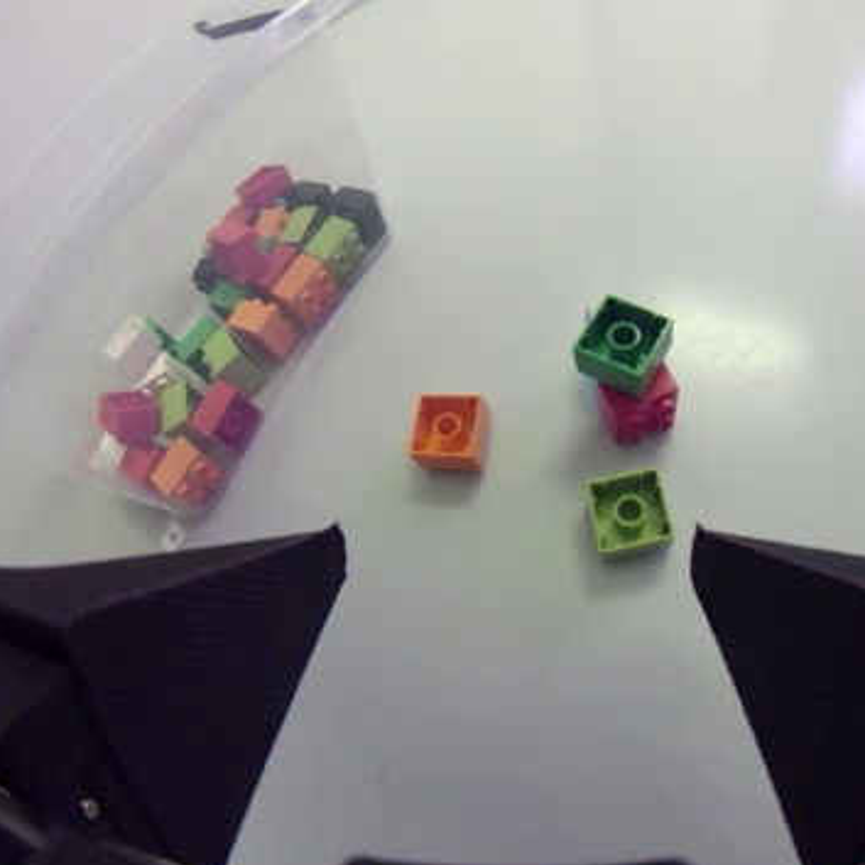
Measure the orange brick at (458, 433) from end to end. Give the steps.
True span ≈ 3.7 cm
Opposite edges: (412, 433), (488, 433)
Apparent span = 488 - 412 = 76 px
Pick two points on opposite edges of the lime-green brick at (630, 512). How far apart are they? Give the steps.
True span ≈ 3.3 cm
Opposite edges: (590, 521), (665, 506)
Apparent span = sqrt((665 - 590)^2 + (521 - 506)^2) = 76 px
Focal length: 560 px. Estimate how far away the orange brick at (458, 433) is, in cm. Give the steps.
Distance = focal length * true span / apparent span = 560 * 3.7 / 76 = 27.3 cm
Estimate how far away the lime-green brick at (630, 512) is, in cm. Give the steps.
Distance = focal length * true span / apparent span = 560 * 3.3 / 76 = 24.3 cm
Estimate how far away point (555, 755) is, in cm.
19.9
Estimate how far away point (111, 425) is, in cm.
20.5
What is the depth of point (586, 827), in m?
0.181
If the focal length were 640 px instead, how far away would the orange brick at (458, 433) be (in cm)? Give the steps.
Distance = focal length * true span / apparent span = 640 * 3.7 / 76 = 31.2 cm
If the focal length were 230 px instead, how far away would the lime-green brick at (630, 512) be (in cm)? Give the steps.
Distance = focal length * true span / apparent span = 230 * 3.3 / 76 = 10.0 cm
